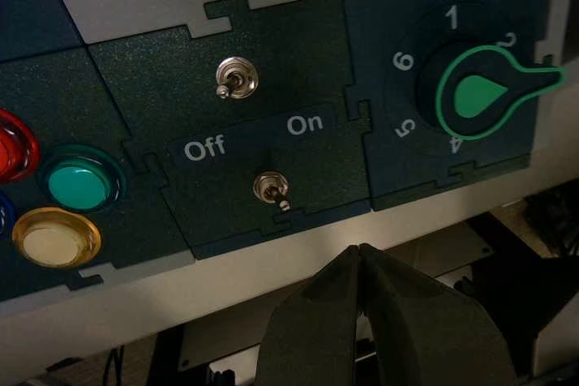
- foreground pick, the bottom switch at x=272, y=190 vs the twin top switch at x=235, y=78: The twin top switch.
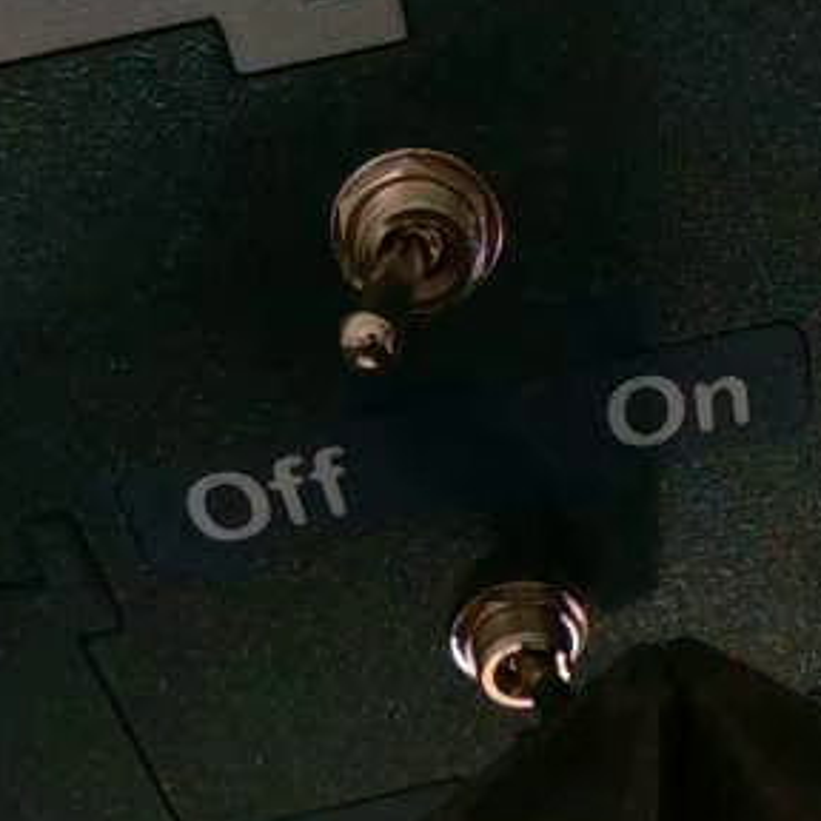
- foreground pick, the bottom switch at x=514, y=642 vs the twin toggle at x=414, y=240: The twin toggle.
